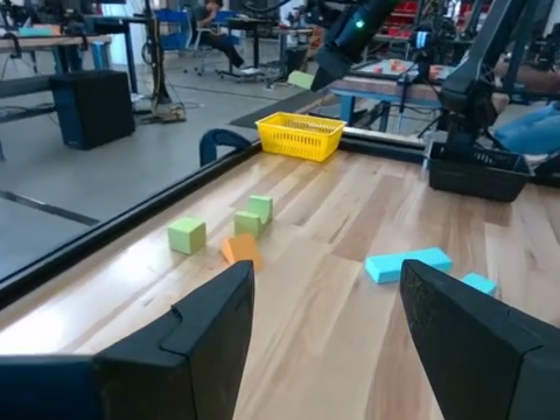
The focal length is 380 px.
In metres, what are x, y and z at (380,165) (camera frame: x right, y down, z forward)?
(0.188, -0.083, 0.694)

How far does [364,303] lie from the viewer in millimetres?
355

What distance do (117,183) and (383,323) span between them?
8.723 ft

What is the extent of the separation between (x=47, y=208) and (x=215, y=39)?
3.088 m

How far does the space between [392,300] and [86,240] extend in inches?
12.72

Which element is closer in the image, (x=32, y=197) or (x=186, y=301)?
(x=186, y=301)

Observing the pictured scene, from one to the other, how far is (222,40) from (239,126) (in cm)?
152.1

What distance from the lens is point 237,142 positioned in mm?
700

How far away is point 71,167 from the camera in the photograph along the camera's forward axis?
290.7cm

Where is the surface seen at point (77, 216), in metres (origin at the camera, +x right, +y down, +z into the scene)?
(-1.169, 0.038, 2.238)

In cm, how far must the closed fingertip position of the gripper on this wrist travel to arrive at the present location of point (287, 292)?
26.6

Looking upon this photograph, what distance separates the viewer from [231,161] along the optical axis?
26.02 inches

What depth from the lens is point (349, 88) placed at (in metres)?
1.661

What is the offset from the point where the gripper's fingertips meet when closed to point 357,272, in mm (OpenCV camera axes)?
(67, 46, 290)

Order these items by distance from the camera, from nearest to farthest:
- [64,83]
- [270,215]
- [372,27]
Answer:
[270,215] → [372,27] → [64,83]

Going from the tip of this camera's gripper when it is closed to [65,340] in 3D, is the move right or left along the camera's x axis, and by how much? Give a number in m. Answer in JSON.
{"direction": "left", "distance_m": 0.186}

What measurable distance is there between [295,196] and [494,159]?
0.356m

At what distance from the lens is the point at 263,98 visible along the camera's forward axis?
14.688 ft

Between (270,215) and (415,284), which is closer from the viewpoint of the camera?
(415,284)

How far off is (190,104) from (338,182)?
4.095m

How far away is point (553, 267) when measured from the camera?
41.6 centimetres

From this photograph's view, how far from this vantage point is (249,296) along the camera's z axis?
9.4 cm

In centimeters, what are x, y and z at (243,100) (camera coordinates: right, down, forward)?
(-42.9, -129.0, 451.2)

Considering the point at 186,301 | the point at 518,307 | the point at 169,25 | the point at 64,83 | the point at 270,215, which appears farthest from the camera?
the point at 169,25

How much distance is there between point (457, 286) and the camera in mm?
84

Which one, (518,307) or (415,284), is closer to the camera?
(415,284)

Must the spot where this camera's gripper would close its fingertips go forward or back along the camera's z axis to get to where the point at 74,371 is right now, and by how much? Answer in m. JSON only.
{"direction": "back", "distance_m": 0.073}
